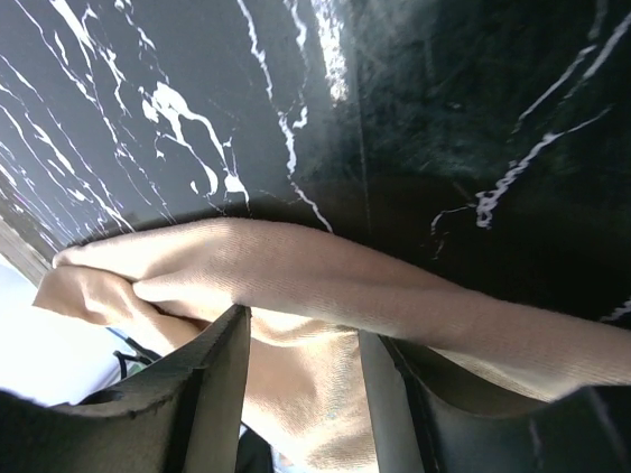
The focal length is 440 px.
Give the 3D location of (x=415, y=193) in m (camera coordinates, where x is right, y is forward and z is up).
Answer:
(0.022, 0.098, 0.010)

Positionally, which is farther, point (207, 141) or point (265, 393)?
point (265, 393)

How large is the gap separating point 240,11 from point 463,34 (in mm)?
45

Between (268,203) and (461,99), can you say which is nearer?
(461,99)

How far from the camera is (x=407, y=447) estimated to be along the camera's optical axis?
0.080 m

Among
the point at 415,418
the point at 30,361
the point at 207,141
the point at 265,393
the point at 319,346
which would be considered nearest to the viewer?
the point at 415,418

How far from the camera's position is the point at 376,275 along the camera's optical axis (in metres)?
0.116

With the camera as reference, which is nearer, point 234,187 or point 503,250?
point 503,250

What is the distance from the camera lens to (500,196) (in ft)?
0.283

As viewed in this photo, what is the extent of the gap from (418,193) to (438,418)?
51mm

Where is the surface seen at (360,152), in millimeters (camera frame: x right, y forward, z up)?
(10, 99, 19)

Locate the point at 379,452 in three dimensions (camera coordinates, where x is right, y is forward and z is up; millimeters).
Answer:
(17, 113, -57)

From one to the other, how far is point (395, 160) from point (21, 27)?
0.135 m

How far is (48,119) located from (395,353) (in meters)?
0.181

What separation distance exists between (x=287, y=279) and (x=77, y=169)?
0.148 metres

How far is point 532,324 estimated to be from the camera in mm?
93

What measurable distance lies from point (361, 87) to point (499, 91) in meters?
0.026

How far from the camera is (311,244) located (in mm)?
126

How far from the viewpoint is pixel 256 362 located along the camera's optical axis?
0.599ft

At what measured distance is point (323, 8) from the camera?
0.078 meters

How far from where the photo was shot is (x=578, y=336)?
8.8 centimetres

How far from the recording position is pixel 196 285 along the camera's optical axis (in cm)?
16.4

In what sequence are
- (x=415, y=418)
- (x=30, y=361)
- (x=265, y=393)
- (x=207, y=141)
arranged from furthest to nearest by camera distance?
(x=30, y=361) → (x=265, y=393) → (x=207, y=141) → (x=415, y=418)
